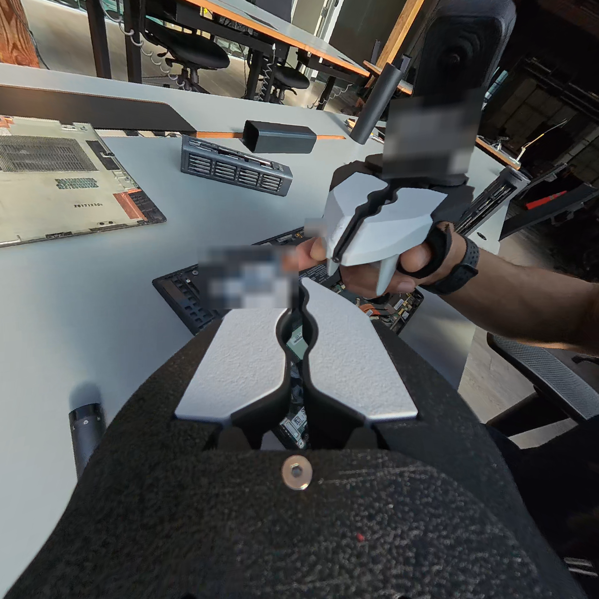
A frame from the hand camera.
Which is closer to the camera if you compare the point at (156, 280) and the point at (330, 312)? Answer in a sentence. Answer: The point at (330, 312) is in front.
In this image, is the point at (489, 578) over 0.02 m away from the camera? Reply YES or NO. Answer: YES
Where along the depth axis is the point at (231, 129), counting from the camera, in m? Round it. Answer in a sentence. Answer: That's 0.52 m.
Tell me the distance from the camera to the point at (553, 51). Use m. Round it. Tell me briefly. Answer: Somewhere near 4.74 m.
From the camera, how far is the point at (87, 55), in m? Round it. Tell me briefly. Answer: Approximately 2.06 m.
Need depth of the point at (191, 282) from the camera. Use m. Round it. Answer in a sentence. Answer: The camera is 0.26 m from the point at (191, 282).
